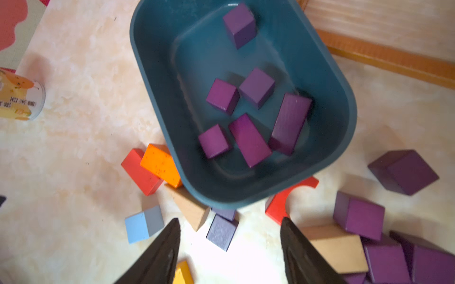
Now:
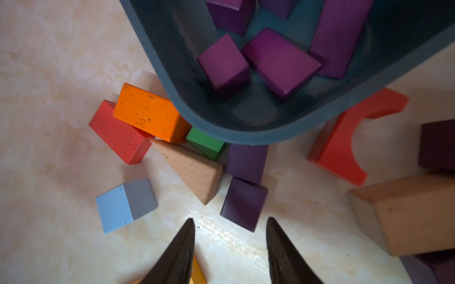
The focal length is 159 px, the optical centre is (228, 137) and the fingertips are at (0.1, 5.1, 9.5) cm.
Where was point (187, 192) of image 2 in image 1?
[185, 218]
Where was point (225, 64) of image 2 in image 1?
[214, 144]
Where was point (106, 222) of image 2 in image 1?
[130, 236]
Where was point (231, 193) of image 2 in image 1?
[213, 225]
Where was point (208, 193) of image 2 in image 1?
[198, 224]
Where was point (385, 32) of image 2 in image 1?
[316, 132]
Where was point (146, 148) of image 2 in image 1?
[159, 184]
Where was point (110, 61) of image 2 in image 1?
[137, 116]
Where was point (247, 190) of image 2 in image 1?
[225, 223]
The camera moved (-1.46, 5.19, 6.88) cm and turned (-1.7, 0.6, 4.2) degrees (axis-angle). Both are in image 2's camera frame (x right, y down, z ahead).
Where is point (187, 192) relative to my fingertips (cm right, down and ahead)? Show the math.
Match in image 1: (185, 218)
Lens distortion: small, but non-square pixels can throw off triangulation
Depth ≈ 14.8 cm
Right of the camera ≈ -3.8 cm
Down from the camera ≈ 4.8 cm
From the fingertips = (right, down, depth) − fingertips = (-3.8, 4.8, 14.8) − (0.1, 5.1, 9.5) = (-3.9, -0.3, 5.3) cm
Between the fingers? no
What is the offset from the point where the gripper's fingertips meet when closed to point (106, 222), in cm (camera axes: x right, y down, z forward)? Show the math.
Match in image 1: (130, 236)
Lens distortion: small
With the camera's turn undone = (130, 236) rotated by (1.7, -0.6, -4.2) degrees = (137, 237)
Disparity in x = 137 − 106 = 31 px
Pixels from centre = 137 − 228 = -91 px
Depth = (focal length × move right − pixels from centre × move ahead) ÷ disparity = (159 × (-1.46) − (-91) × 6.88) ÷ 31 = (-232.14 − (-626.08)) ÷ 31 = 393.94 ÷ 31 = 12.7 cm
Right of the camera ≈ -9.8 cm
Down from the camera ≈ 6.4 cm
From the fingertips = (right, down, depth) − fingertips = (-9.8, 6.4, 12.7) − (0.1, 5.1, 9.5) = (-9.9, 1.3, 3.2) cm
Between the fingers? no
